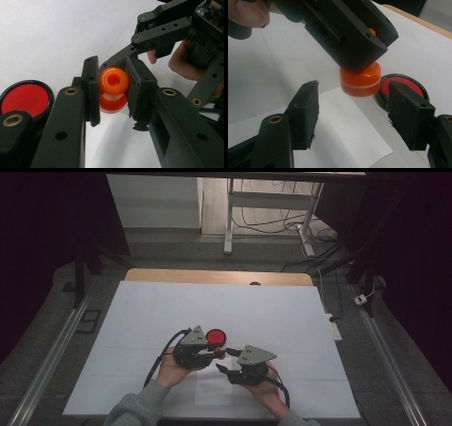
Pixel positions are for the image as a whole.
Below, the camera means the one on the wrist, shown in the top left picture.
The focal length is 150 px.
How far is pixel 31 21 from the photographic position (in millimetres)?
294

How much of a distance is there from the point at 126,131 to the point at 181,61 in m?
0.10

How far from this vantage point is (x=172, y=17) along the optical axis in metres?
0.14

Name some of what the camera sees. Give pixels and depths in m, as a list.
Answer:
- small orange bottle (113, 89): 0.103 m

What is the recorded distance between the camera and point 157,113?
0.271 ft

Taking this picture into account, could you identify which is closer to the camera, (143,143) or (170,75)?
(143,143)

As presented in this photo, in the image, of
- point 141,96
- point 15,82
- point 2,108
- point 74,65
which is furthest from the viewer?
point 74,65

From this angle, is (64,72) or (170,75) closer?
(64,72)

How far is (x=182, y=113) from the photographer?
0.07 metres

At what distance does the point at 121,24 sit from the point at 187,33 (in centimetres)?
21.5

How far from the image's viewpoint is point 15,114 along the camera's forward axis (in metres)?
0.06

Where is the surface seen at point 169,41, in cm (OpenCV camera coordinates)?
(5.1, -3.8, 13.9)

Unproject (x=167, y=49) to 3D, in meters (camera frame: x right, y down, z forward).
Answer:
(0.059, -0.036, 0.166)

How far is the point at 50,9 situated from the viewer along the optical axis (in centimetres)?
32.9

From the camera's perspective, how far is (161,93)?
0.08 metres

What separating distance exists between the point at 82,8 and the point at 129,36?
13.8cm

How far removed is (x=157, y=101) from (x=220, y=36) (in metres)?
0.08

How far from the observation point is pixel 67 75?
0.23 m
